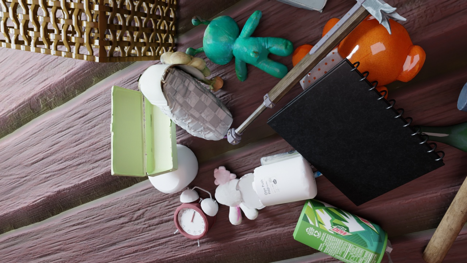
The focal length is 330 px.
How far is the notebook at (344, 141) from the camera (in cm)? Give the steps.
Edge pixels: (305, 89), (407, 183)
Physical span ~ 22.1 cm
Apparent span = sqrt((407 - 305)**2 + (183 - 89)**2) = 139 px
Distance from the camera = focal length * physical span / apparent span = 330 * 22.1 / 139 = 52.5 cm
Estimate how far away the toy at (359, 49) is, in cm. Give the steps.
Edge pixels: (303, 89), (412, 42)
Physical span ~ 18.7 cm
Apparent span = sqrt((412 - 303)**2 + (89 - 42)**2) = 119 px
Distance from the camera = focal length * physical span / apparent span = 330 * 18.7 / 119 = 51.9 cm
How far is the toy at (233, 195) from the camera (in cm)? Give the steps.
Edge pixels: (220, 166), (250, 219)
Physical span ~ 12.4 cm
Apparent span = sqrt((250 - 220)**2 + (219 - 166)**2) = 61 px
Distance from the camera = focal length * physical span / apparent span = 330 * 12.4 / 61 = 67.1 cm
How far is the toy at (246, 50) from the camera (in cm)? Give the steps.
Edge pixels: (185, 52), (293, 44)
Physical span ~ 19.0 cm
Apparent span = sqrt((293 - 185)**2 + (52 - 44)**2) = 108 px
Distance from the camera = focal length * physical span / apparent span = 330 * 19.0 / 108 = 58.1 cm
